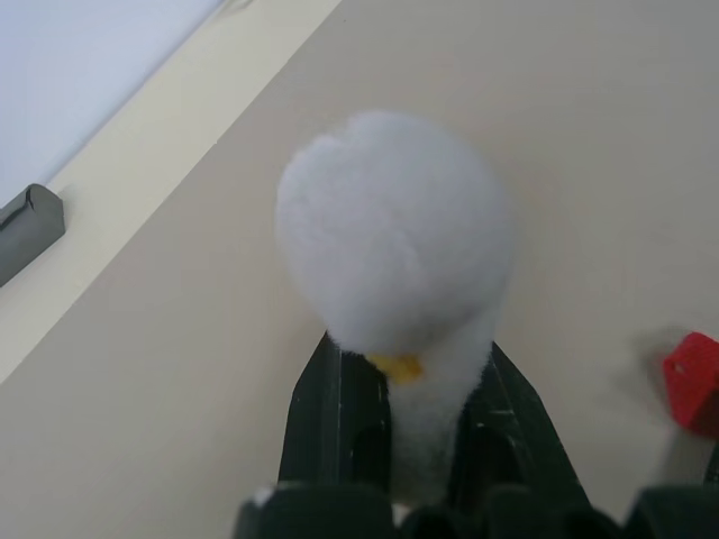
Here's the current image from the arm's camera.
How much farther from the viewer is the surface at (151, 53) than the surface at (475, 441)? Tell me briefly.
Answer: Looks like 48.3 cm.
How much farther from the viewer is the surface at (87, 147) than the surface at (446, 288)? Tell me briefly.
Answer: Looks like 44.4 cm.
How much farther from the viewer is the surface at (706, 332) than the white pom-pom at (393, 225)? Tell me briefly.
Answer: Looks like 3.8 cm.
